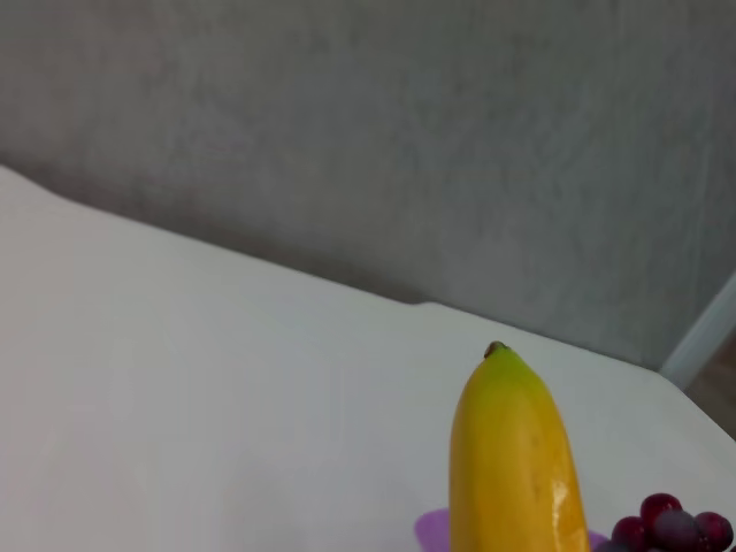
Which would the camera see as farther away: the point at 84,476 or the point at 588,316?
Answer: point at 588,316
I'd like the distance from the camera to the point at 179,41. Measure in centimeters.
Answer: 51.6
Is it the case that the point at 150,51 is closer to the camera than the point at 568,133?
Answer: yes
